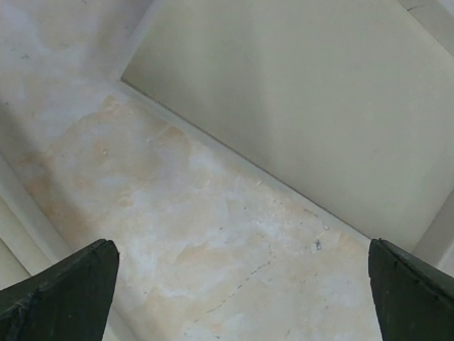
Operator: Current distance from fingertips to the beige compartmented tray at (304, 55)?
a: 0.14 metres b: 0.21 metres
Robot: a: 0.14 metres
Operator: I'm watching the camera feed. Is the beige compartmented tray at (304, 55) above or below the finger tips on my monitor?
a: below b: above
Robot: b: above
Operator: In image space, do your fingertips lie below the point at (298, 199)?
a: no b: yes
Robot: b: yes
